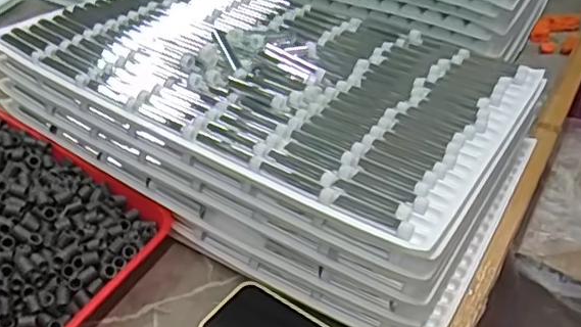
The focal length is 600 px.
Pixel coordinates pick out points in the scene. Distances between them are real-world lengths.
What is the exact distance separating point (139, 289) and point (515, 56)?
2.301 ft

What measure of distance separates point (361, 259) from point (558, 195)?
637 mm

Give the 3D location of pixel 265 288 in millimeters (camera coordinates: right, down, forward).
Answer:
(-22, 112, 541)

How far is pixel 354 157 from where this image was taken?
0.50m

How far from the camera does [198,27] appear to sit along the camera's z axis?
0.67m

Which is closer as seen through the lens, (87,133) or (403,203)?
(403,203)

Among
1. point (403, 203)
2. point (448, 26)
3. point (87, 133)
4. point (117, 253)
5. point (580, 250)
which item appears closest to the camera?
point (403, 203)

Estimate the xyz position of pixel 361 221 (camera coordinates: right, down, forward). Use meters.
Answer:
(0.053, 0.043, 0.450)

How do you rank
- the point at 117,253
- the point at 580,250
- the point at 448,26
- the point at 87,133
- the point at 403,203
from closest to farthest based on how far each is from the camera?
the point at 403,203 → the point at 117,253 → the point at 87,133 → the point at 448,26 → the point at 580,250

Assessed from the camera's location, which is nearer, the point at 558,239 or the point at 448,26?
the point at 448,26

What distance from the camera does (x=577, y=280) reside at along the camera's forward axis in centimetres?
87.6

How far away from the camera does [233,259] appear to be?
55.6cm

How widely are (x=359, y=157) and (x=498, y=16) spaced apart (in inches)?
14.04

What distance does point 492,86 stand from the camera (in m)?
0.61

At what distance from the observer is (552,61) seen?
0.98m

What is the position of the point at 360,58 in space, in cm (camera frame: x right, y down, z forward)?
(7.5, -11.1, 64.3)

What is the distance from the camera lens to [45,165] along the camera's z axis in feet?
1.89

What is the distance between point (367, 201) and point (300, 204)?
0.05 metres

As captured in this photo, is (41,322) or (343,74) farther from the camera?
(343,74)

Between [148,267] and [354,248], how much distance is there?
0.22 metres

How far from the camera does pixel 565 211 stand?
0.95 metres

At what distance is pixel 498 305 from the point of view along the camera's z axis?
95.8cm

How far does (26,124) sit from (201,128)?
0.764 feet
